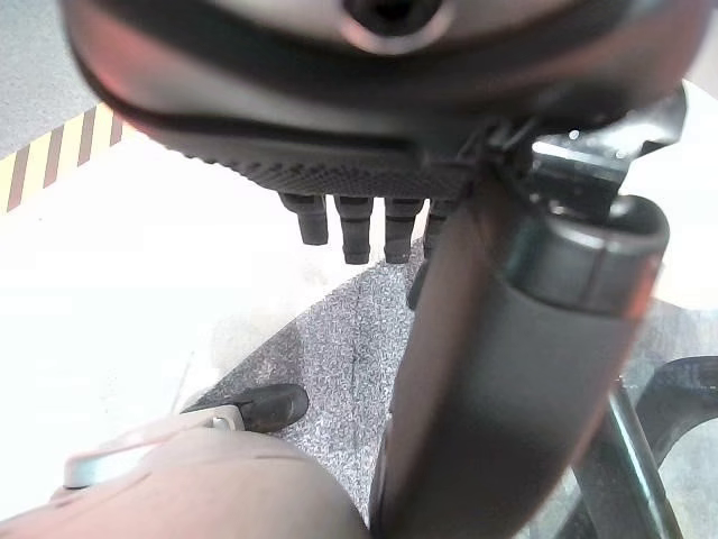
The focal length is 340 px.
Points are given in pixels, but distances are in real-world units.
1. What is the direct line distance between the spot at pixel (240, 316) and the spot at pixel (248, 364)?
9.5 centimeters
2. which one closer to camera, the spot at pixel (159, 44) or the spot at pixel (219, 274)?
The spot at pixel (159, 44)
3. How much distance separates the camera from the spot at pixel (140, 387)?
54.1 centimeters
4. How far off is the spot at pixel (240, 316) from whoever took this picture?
61.4 centimeters
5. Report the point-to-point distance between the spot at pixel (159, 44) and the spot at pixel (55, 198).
76.0 centimeters
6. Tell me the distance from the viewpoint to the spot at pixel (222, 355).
58.8 centimeters
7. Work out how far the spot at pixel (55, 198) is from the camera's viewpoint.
58.0 centimeters
